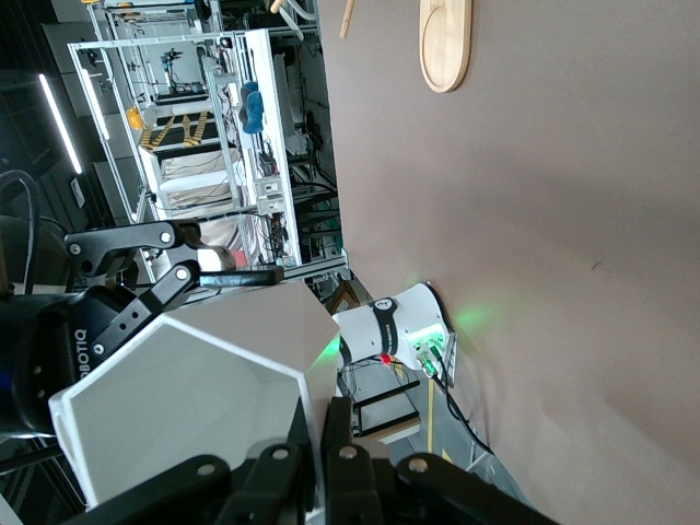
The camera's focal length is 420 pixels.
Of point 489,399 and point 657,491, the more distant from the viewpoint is point 489,399.
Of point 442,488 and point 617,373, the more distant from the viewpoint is point 617,373.
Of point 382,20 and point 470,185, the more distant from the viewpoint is point 382,20.
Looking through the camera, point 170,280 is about 23.3 cm away.
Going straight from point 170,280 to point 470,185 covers 62.1 cm.
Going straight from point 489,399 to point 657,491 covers 36.7 cm.
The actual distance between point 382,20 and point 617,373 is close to 82.9 cm.
